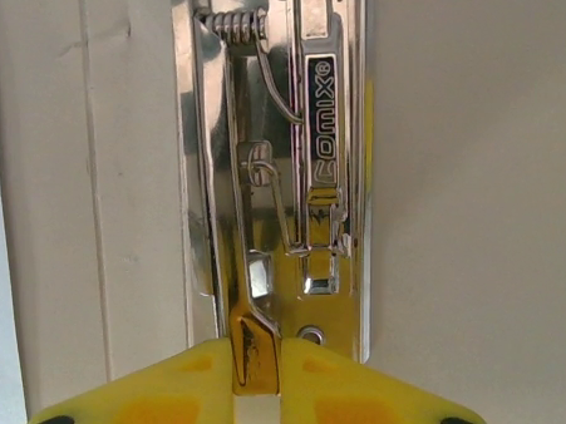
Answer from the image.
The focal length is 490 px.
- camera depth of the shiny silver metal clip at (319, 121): 90 millimetres
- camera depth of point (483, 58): 97 millimetres
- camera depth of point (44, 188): 103 millimetres
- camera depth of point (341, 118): 90 millimetres
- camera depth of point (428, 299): 107 millimetres
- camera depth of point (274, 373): 94 millimetres
